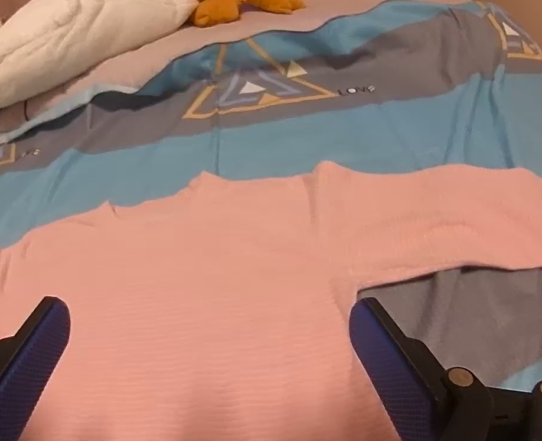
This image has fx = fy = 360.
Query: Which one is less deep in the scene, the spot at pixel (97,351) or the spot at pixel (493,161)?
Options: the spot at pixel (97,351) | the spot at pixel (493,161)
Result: the spot at pixel (97,351)
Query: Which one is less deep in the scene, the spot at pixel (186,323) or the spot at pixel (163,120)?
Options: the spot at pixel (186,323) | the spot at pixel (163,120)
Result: the spot at pixel (186,323)
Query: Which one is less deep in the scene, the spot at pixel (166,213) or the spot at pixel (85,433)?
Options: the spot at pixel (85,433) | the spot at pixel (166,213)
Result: the spot at pixel (85,433)
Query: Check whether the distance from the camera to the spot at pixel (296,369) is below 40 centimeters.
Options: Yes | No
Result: Yes
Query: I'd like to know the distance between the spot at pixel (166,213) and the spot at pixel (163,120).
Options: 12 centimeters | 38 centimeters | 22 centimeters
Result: 22 centimeters
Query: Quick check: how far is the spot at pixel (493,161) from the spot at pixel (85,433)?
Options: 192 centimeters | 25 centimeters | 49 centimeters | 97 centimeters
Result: 49 centimeters
